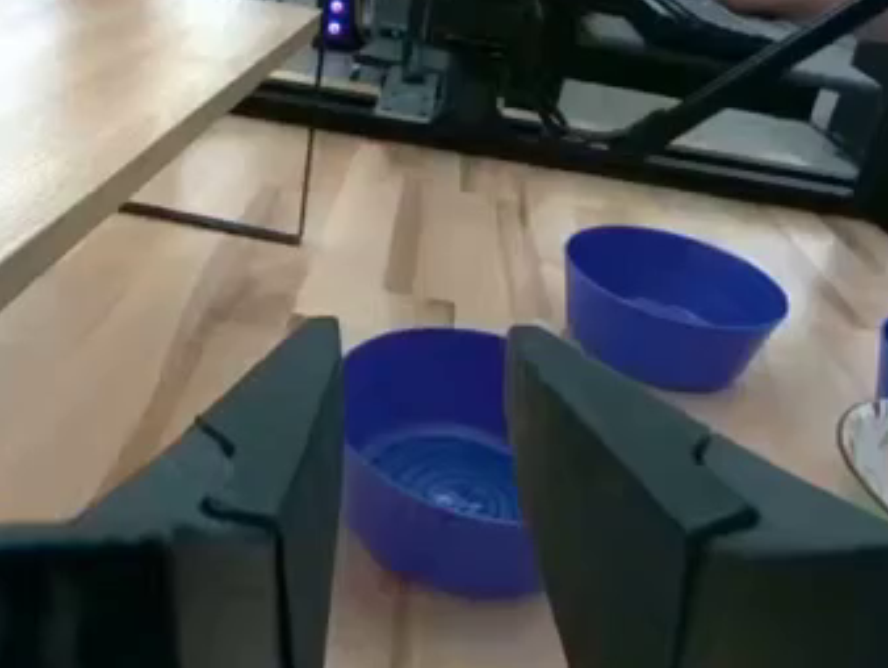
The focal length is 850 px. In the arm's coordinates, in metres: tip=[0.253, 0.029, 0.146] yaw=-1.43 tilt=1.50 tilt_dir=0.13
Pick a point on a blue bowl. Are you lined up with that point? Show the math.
Blue bowl: pixel (429, 456)
Spot straight below the gripper: (398, 540)
Gap right in the image ≈ 0.043 m
Gap up in the image ≈ 0.192 m
Image right, in the arm's axes = (cos(yaw), sin(yaw)) = (cos(-1.43), sin(-1.43)) = (0.140, -0.990)
Image up, in the arm's axes = (-sin(yaw), cos(yaw)) = (0.990, 0.140)
Move = gap right · image right + gap up · image up = 0.043 · (0.140, -0.990) + 0.192 · (0.990, 0.140) = (0.196, -0.016) m
Goal = tip + move = (0.253, 0.029) + (0.196, -0.016) = (0.449, 0.013) m
Distance to move = √(0.196² + (-0.016)²) = 0.197 m
Lined up (within 0.02 m)? 0.197 ≥ 0.02, so no
